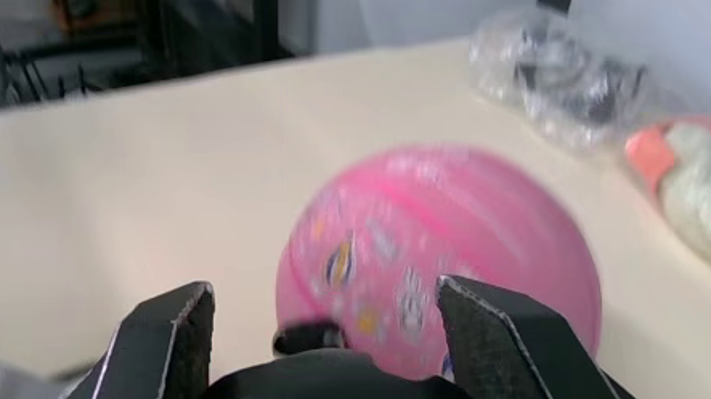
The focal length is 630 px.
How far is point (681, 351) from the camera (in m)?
0.44
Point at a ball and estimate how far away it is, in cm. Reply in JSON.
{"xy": [411, 217], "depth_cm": 29.1}
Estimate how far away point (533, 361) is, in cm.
6.9
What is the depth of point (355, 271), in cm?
29.3
